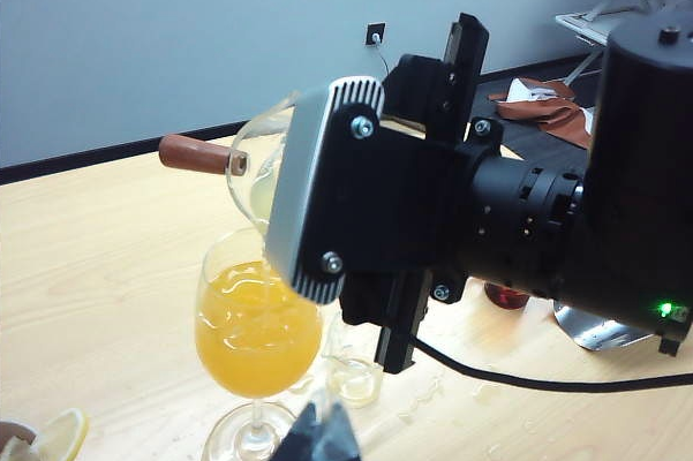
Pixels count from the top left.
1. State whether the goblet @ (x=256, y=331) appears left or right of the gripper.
left
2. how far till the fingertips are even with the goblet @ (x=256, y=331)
0.155 m
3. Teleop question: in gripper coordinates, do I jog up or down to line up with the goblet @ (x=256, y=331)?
down
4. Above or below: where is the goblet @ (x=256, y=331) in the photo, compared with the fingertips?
above
